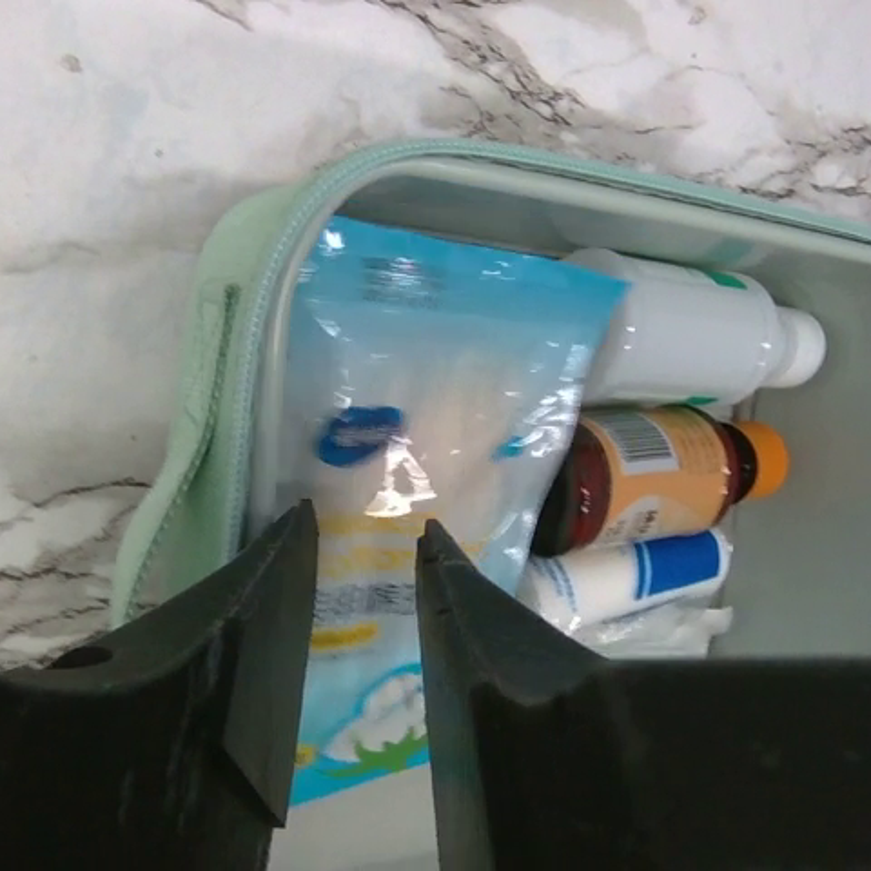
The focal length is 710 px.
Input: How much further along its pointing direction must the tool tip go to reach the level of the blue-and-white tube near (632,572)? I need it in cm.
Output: about 3.7 centimetres
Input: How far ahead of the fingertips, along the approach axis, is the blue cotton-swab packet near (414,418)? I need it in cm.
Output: about 3.5 centimetres
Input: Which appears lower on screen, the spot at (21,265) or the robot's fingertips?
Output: the robot's fingertips
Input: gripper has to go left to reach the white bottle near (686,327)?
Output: no
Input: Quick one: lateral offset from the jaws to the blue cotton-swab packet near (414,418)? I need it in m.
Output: right 0.014 metres
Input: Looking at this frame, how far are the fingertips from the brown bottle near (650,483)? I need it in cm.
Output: about 10.6 centimetres
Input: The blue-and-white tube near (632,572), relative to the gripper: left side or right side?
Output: right
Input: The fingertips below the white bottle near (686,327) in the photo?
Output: yes
